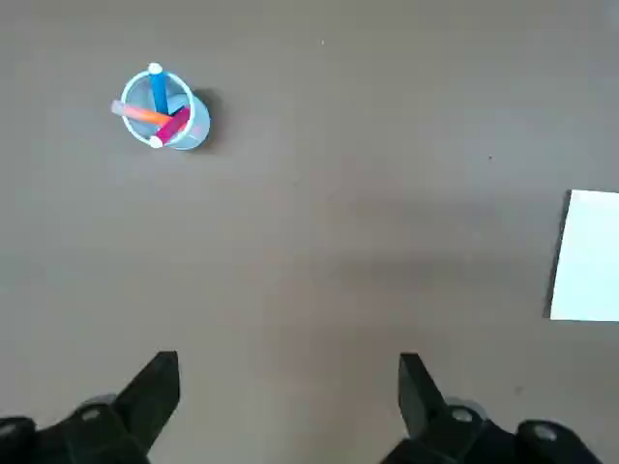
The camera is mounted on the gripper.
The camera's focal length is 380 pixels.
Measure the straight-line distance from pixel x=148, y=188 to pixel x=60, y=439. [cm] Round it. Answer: about 53 centimetres
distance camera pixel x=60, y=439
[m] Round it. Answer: about 0.09 metres
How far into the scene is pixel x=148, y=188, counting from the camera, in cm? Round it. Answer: about 57 centimetres
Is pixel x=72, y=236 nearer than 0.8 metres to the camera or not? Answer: yes
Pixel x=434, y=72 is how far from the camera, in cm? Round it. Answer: about 55 centimetres
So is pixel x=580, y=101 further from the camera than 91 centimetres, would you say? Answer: no
